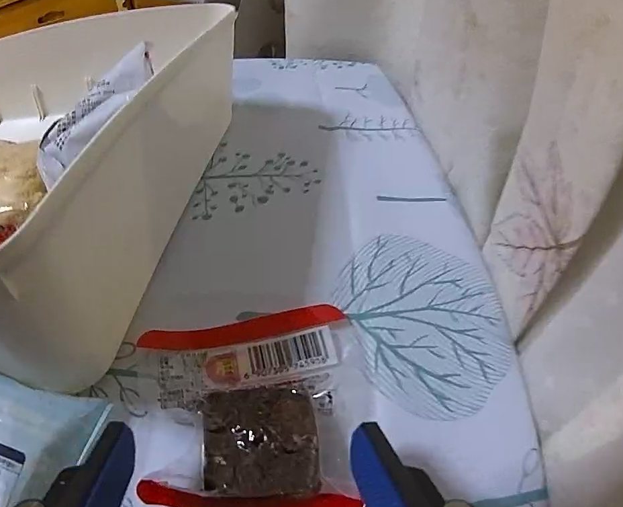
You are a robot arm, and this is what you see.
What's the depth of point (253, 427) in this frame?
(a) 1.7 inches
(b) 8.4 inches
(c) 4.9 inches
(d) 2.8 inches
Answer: c
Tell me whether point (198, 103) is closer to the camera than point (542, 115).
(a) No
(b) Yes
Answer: a
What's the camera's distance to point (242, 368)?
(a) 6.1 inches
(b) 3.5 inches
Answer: a
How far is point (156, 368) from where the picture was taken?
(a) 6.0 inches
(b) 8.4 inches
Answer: a
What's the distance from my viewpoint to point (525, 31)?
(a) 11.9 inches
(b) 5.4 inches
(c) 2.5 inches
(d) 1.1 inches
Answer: b
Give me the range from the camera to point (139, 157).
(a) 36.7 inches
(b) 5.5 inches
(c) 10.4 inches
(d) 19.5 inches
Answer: b
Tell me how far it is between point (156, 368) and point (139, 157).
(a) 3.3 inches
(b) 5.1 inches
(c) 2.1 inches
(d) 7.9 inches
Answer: a
